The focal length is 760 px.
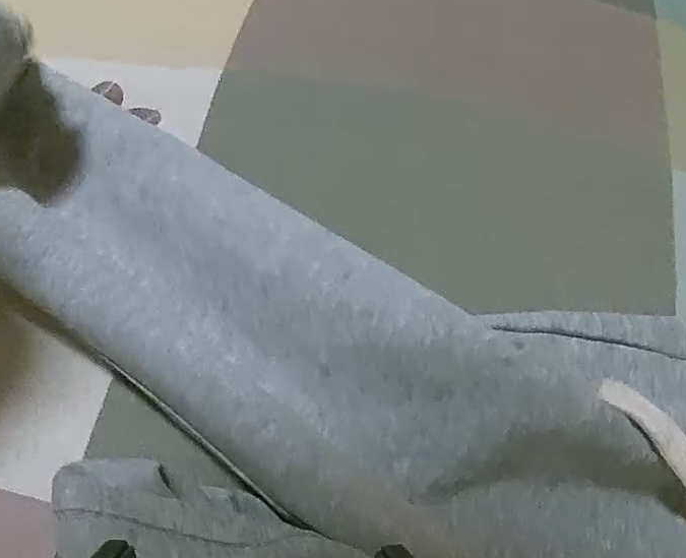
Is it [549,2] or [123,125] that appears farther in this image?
[549,2]

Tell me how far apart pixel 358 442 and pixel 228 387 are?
0.188 ft

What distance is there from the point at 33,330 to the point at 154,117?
0.129m

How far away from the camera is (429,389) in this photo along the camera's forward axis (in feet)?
1.001

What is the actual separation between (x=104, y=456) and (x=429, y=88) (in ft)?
0.813

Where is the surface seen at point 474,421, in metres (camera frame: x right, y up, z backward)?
(0.054, -0.057, -0.302)

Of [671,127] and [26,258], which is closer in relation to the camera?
[26,258]

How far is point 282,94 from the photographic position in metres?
0.390

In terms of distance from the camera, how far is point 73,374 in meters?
0.310

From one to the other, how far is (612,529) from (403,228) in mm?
163

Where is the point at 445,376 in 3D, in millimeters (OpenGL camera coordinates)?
(42, -39, -304)

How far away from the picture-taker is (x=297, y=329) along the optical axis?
0.315 m

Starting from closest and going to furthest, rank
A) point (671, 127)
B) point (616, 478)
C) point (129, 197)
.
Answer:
1. point (616, 478)
2. point (129, 197)
3. point (671, 127)

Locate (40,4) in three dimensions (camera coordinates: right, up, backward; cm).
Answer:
(-18.1, 17.6, -42.5)

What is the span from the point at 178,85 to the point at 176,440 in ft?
0.640

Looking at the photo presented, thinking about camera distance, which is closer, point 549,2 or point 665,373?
point 665,373

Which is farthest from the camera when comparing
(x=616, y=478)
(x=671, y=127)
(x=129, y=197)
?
(x=671, y=127)

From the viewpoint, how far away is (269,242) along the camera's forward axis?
1.064ft

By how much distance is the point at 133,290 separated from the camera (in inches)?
12.31

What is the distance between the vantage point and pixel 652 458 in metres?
0.302

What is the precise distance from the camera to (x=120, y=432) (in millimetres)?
298

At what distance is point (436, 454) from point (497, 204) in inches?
5.10

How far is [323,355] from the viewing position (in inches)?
12.30
